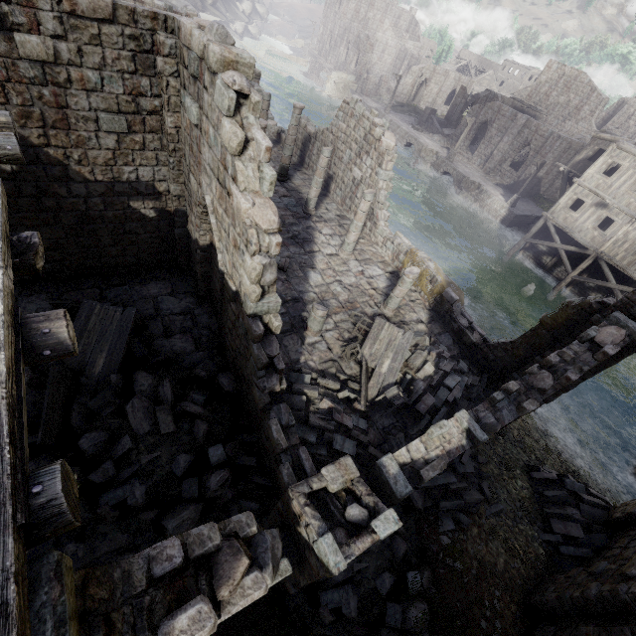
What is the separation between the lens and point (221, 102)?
5.64m

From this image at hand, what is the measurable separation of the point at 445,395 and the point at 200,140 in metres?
9.96

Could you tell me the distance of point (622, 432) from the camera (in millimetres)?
17172

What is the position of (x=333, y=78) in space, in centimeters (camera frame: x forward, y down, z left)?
(5484, -4139, -266)

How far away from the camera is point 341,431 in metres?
8.48

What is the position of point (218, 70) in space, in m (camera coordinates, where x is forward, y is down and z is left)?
(5.66, -4.41, 1.78)

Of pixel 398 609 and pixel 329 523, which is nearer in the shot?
pixel 329 523

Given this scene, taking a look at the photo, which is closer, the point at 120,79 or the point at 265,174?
the point at 265,174

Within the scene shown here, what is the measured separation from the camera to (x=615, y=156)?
21.7 m

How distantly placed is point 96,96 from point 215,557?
30.6 ft

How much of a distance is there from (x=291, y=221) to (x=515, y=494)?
14.4 metres

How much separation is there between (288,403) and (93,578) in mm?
6407

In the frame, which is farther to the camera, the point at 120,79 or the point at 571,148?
the point at 571,148

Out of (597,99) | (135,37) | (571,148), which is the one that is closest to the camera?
(135,37)

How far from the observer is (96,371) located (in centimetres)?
782

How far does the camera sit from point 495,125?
1517 inches

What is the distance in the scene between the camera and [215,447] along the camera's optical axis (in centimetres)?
724

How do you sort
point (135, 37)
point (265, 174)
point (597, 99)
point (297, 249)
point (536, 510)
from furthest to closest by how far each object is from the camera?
point (597, 99) → point (297, 249) → point (536, 510) → point (135, 37) → point (265, 174)

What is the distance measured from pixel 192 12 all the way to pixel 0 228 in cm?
2726

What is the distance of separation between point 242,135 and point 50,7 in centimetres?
458

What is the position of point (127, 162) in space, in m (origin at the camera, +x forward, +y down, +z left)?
(8.42, -4.12, 5.04)

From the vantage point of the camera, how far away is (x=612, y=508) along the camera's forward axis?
10.9 meters

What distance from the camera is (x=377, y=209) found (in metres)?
16.4
